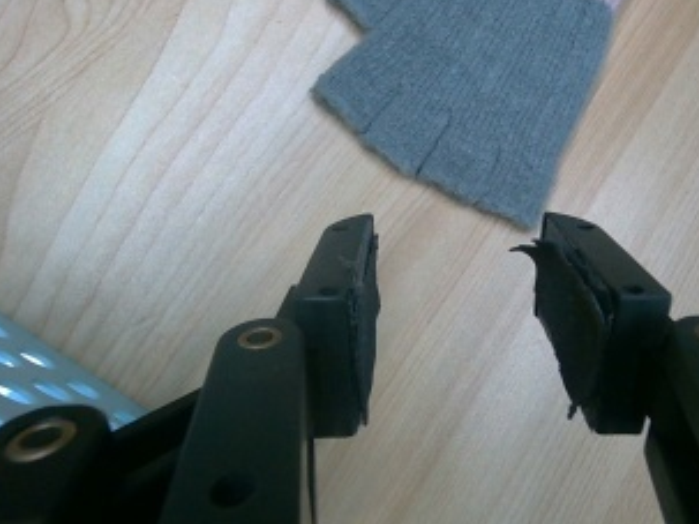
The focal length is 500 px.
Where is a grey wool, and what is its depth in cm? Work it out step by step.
Pixel: (455, 91)
Edge pixels: (368, 32), (577, 118)
Apparent span = √((577 − 368)² + (118 − 32)²) = 226 px
Real span ≈ 8.8 cm
Depth = focal length × real span / apparent span = 500 × 8.8 / 226 = 19.5 cm
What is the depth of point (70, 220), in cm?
16.4
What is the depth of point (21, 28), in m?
0.174
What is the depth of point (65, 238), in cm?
16.3
